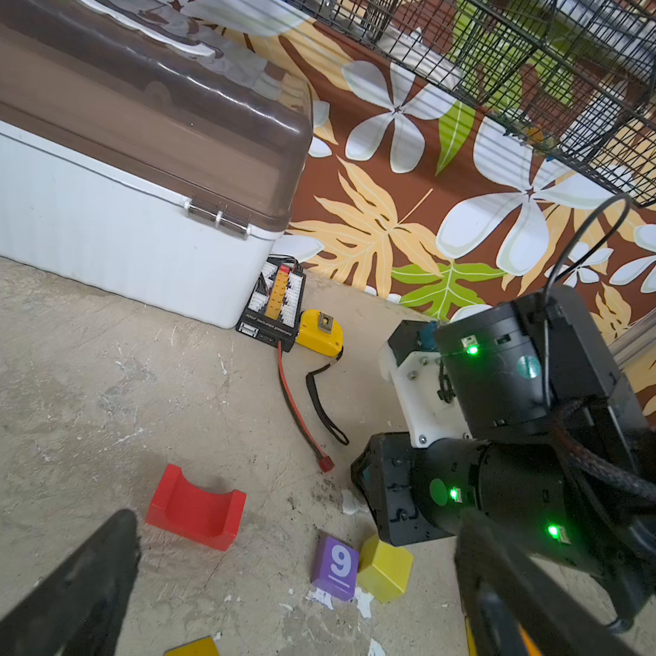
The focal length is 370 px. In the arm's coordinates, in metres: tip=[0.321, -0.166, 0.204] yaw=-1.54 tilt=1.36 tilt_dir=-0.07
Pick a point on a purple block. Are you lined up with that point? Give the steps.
Purple block: pixel (334, 572)
Where the gripper would land if lowered vertically: below the picture
Offset right in the picture ≈ 0.109 m
Offset up in the picture ≈ 0.058 m
Picture right, in the arm's axes = (cos(yaw), sin(yaw)) = (cos(-1.54), sin(-1.54)) = (0.031, -1.000)
Picture up, in the arm's axes = (-sin(yaw), cos(yaw)) = (1.000, 0.031)
Move = offset right · picture right + offset up · picture up = 0.109 · (0.031, -1.000) + 0.058 · (1.000, 0.031) = (0.061, -0.107) m
Target = tip + move = (0.321, -0.166) + (0.061, -0.107) = (0.382, -0.273) m
Distance to move = √(0.061² + (-0.107)²) = 0.123 m
Lined up (within 0.02 m)? 0.123 ≥ 0.02, so no
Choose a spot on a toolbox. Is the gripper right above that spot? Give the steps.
Toolbox: pixel (94, 140)
Where the gripper would land if lowered vertically: below the picture
Offset right in the picture ≈ -0.145 m
Offset up in the picture ≈ 0.259 m
Picture right, in the arm's axes = (cos(yaw), sin(yaw)) = (cos(-1.54), sin(-1.54)) = (0.031, -1.000)
Picture up, in the arm's axes = (-sin(yaw), cos(yaw)) = (1.000, 0.031)
Move = offset right · picture right + offset up · picture up = -0.145 · (0.031, -1.000) + 0.259 · (1.000, 0.031) = (0.255, 0.153) m
Target = tip + move = (0.321, -0.166) + (0.255, 0.153) = (0.576, -0.013) m
Distance to move = √(0.255² + 0.153²) = 0.297 m
Lined up (within 0.02 m)? 0.297 ≥ 0.02, so no
